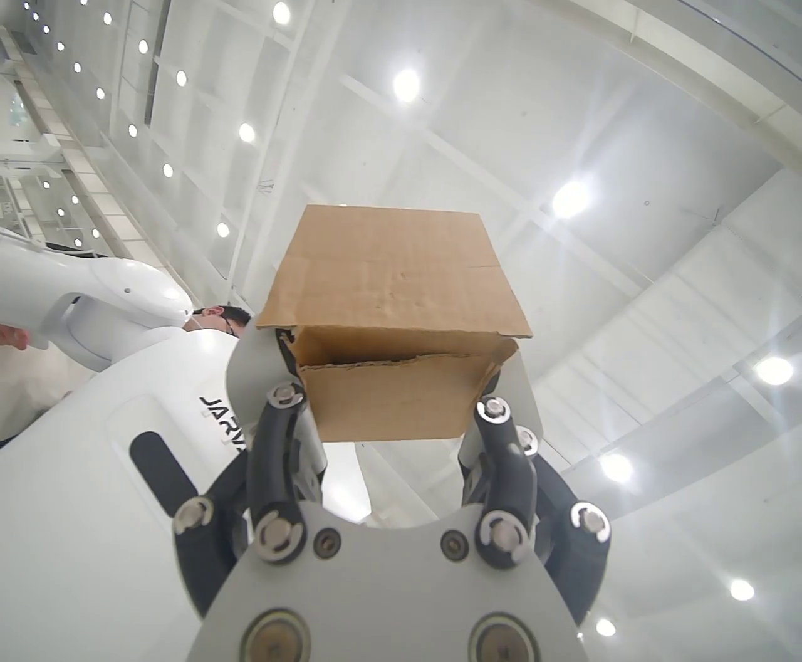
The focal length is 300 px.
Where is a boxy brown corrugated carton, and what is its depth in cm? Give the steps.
Pixel: (402, 309)
Opposite edges: (257, 320), (530, 332)
Size in pixels = √((530 − 257)² + (332 − 320)²) = 273 px
Actual size ≈ 8.7 cm
Distance = focal length × actual size ÷ size in pixels = 300 × 8.7 ÷ 273 = 9.6 cm
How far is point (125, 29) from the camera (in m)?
4.21
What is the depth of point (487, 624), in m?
0.05
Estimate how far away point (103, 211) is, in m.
5.05
